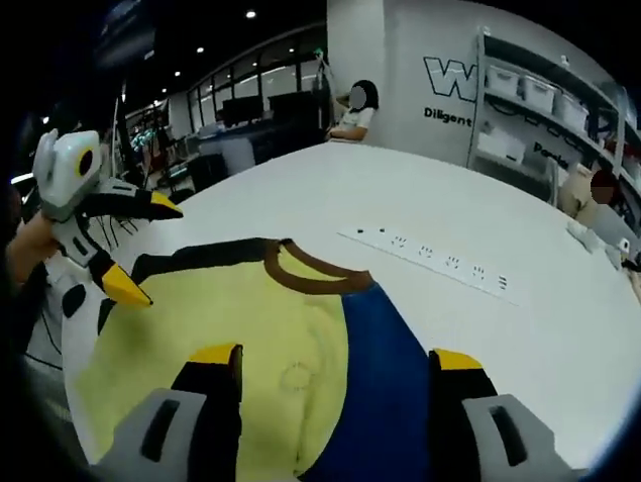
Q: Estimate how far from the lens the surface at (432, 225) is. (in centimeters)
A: approx. 32.5 cm
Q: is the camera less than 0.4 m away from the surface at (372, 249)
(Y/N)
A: Y
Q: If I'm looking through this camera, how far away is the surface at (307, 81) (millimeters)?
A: approx. 2692 mm
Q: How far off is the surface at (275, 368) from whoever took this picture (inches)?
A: approx. 6.2 in
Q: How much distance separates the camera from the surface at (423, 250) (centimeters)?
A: approx. 27.7 cm
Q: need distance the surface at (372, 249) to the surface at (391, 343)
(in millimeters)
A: approx. 142 mm
